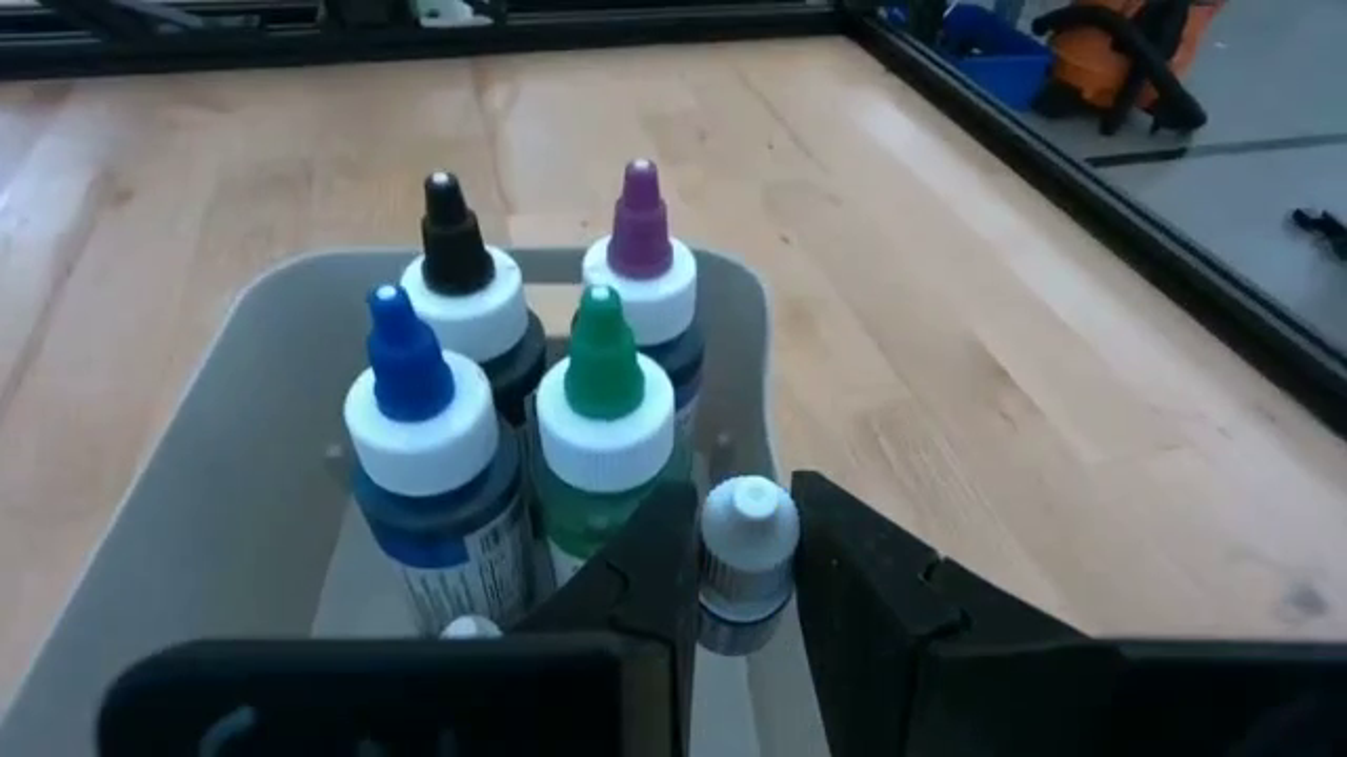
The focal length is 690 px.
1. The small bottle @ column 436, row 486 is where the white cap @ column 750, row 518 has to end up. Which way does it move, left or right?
left
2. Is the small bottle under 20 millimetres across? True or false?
False.
